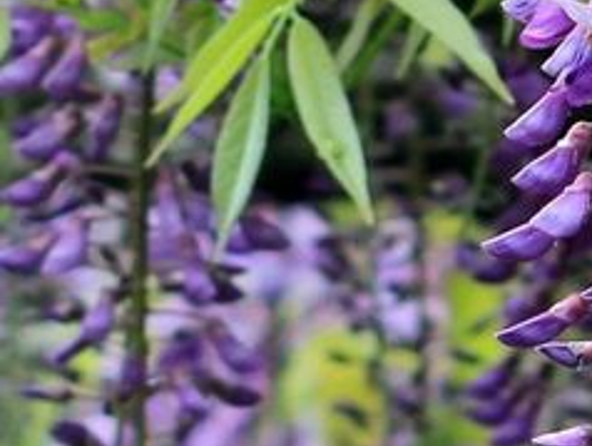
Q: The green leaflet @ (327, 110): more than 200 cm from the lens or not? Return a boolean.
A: false
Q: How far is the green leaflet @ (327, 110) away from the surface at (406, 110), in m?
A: 0.331 m
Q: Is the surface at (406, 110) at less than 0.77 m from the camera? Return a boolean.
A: false
